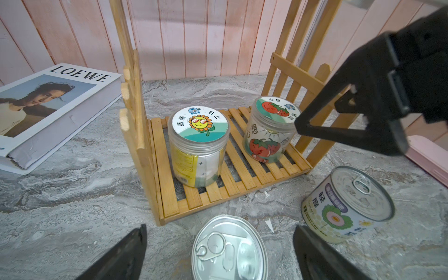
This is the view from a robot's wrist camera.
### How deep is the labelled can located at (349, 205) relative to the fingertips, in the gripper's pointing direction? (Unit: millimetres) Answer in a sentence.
Depth-wise, along the approach, the labelled can located at (349, 205) lies in front of the fingers by 70 millimetres.

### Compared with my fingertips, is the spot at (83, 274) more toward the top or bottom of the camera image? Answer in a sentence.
The spot at (83, 274) is nearer the bottom of the camera image than the fingertips.

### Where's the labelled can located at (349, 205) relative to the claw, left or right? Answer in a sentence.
From the hand's current position, the labelled can located at (349, 205) is to the right.

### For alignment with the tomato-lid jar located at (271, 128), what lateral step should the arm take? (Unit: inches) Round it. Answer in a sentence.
The left/right displacement of the tomato-lid jar located at (271, 128) relative to the tool tip is 3 inches to the right.

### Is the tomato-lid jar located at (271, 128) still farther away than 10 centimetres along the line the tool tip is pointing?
yes

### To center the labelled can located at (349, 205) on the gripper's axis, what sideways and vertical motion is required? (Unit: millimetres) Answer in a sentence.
The alignment correction needed for the labelled can located at (349, 205) in the gripper's own frame is 151 millimetres to the right and 56 millimetres down.

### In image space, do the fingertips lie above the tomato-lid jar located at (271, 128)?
No.

